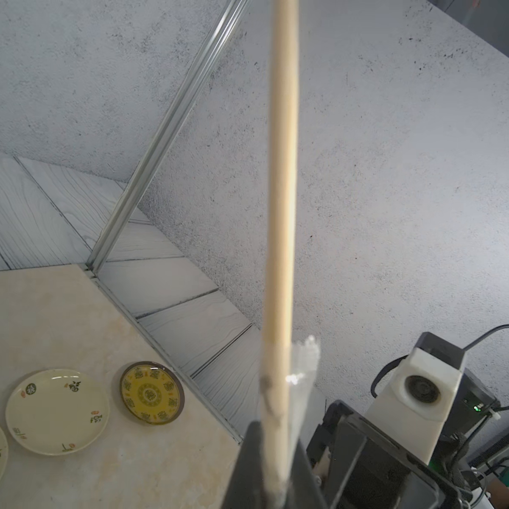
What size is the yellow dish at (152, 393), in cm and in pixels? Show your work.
Real size ≈ 14.8 cm
Edges: (127, 368), (176, 417)
Apparent size = √((176 - 127)² + (417 - 368)²) = 69 px
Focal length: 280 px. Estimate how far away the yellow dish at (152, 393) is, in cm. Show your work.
Depth = focal length · real size / apparent size = 280 · 14.8 / 69 = 60.1 cm
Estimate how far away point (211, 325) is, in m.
0.762
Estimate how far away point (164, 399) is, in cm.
63.9
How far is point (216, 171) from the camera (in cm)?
72.0
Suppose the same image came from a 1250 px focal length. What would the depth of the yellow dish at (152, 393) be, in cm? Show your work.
Depth = focal length · real size / apparent size = 1250 · 14.8 / 69 = 268.1 cm
